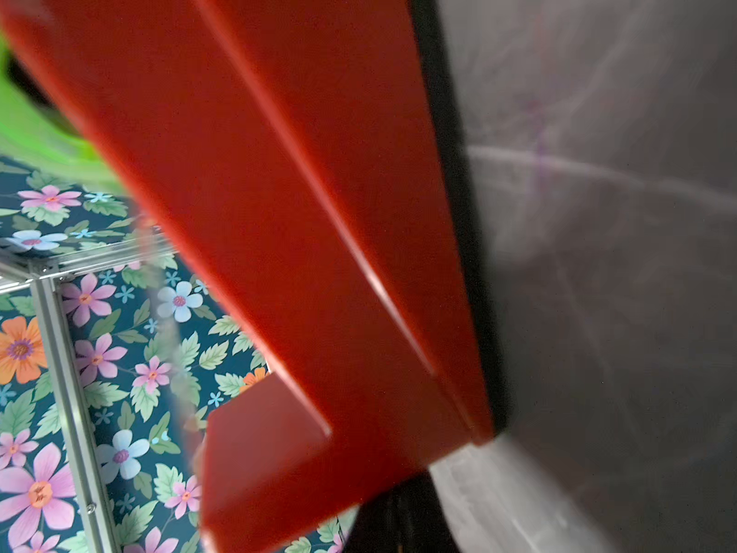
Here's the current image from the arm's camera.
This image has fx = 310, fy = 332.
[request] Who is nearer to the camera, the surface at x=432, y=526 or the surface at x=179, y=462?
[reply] surface at x=432, y=526
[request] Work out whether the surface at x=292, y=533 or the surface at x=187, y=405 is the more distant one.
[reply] surface at x=187, y=405
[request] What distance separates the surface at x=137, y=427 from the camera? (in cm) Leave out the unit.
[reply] 72.1
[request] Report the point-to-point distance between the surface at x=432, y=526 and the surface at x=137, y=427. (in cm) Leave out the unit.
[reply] 87.2
